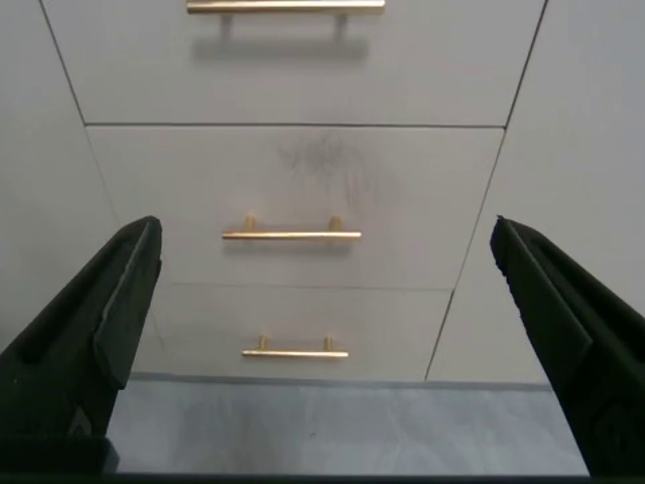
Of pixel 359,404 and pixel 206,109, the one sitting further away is pixel 359,404.
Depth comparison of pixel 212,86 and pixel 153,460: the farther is pixel 153,460.
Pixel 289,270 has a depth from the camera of 21.0 in.
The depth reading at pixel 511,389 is 31.2 in.
